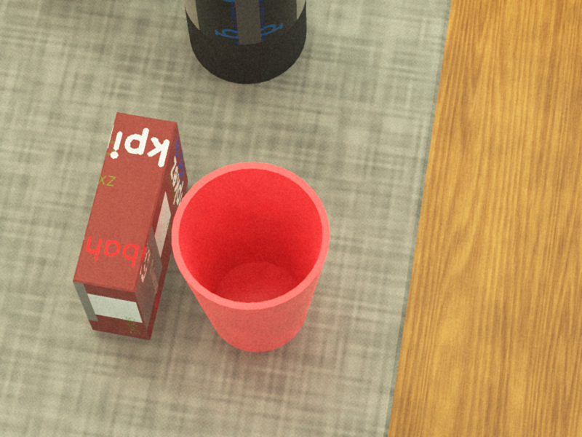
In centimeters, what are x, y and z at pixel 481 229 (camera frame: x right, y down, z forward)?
(20.4, 1.2, 171.8)

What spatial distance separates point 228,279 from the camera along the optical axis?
0.768 metres

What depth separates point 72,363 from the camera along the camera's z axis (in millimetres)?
758

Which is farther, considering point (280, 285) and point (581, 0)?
point (581, 0)

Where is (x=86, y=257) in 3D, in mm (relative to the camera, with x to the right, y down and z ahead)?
(-90, 17, 704)

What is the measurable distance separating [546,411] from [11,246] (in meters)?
0.966

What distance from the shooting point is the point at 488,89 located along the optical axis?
1.781m

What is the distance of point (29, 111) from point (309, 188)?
0.187m

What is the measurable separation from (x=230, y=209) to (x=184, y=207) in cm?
3.8

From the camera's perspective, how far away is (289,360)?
0.757 metres

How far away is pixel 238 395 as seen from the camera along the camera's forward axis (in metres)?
0.751

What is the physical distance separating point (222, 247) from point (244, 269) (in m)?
0.027

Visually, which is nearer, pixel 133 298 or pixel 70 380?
pixel 133 298

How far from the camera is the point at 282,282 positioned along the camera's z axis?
2.517ft

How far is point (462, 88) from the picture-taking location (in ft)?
5.845

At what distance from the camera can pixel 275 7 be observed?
2.455ft

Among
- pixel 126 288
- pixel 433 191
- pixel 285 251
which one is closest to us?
pixel 126 288
